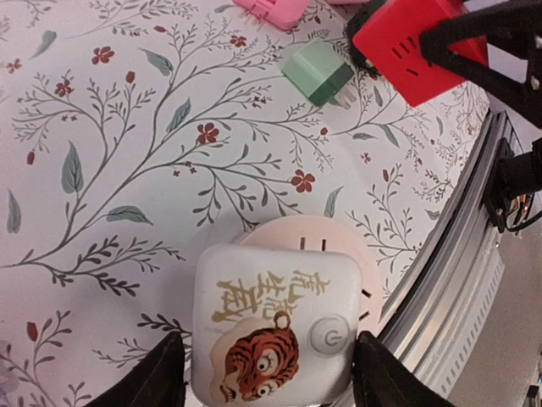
Which direction along the image's vertical axis must the gripper shift to point at the pink plug located at (x=283, y=13)? up
Where is the pink plug located at (x=283, y=13) left-right relative to the gripper fingers, and how far? (in centimeters) 1.2 centimetres to the right
Quick check: fingertips to the pink plug located at (x=283, y=13), along the approach axis, how far? (in centimeters) 19.8 centimetres
